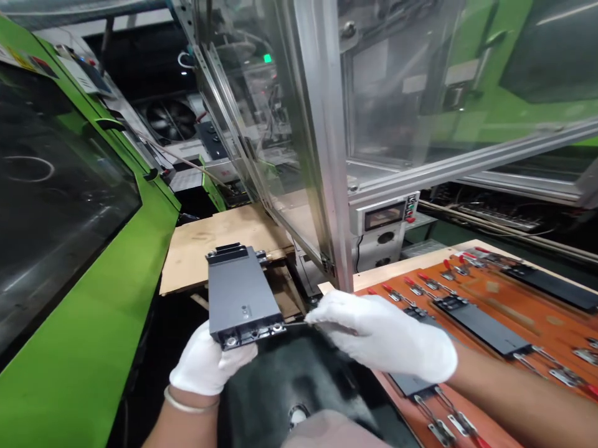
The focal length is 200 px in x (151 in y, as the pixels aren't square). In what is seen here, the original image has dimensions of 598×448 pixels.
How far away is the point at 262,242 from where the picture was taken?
0.73 meters

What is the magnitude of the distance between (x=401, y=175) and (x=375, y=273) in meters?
0.76

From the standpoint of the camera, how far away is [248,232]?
81.7cm

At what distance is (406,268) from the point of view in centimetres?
91.9

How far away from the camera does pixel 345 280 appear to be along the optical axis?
0.38 m

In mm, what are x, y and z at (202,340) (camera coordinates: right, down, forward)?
(-114, 183, 217)

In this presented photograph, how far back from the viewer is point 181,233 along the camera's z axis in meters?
0.93

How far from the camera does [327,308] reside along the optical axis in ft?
0.70

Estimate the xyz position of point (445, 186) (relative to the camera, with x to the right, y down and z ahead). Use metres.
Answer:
(1.274, -0.437, 1.936)

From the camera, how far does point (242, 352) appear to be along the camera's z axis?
23.8 centimetres

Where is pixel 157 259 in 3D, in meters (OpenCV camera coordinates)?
(-0.593, 0.198, 0.747)

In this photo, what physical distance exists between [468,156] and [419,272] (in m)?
0.75

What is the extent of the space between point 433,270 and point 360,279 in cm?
30.0

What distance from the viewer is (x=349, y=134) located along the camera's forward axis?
118.3cm

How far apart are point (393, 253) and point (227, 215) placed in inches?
42.88

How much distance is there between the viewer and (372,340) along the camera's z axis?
19.7 centimetres

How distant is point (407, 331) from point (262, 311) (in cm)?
15.4
